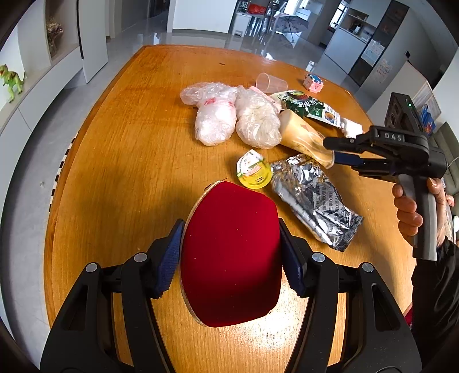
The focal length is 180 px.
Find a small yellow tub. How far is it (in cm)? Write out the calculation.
Position in the image: (254, 169)
Edge pixels: (241, 157), (265, 185)
Apparent span = √((265 - 241)² + (185 - 157)²) = 37 px
True span ≈ 4.2 cm
Distance from the camera = focal length × true span / apparent span = 180 × 4.2 / 37 = 20.4 cm
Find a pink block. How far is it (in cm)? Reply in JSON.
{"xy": [313, 82], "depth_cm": 35.8}
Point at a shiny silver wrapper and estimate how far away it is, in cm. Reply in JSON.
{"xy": [313, 198], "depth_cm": 19.0}
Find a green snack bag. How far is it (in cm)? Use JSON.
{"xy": [304, 105], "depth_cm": 27.3}
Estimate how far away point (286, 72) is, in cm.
40.1
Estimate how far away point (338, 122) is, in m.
0.303
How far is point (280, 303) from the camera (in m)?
0.145
